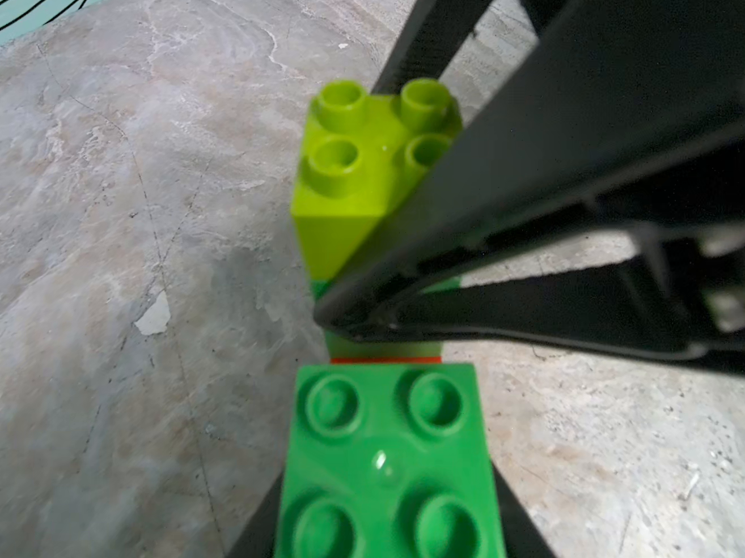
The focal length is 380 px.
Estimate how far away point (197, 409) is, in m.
0.156
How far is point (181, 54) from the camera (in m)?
0.319
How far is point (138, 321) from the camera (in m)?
0.178
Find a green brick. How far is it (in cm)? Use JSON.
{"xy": [388, 490], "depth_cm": 5.6}
